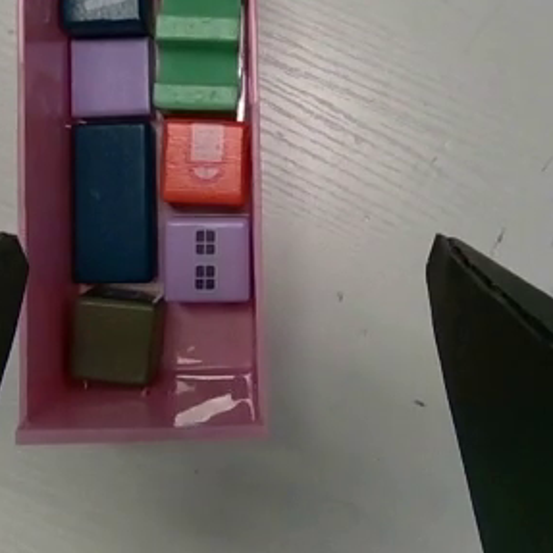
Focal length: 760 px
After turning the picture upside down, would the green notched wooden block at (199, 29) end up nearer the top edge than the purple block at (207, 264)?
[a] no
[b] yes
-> a
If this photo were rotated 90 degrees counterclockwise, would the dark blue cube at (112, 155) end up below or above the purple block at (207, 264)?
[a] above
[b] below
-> b
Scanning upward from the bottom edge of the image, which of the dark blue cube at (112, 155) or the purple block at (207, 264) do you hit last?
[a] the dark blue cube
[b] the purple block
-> a
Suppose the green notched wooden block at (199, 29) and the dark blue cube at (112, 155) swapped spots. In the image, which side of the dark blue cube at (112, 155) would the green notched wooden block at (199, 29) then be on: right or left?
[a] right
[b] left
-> b
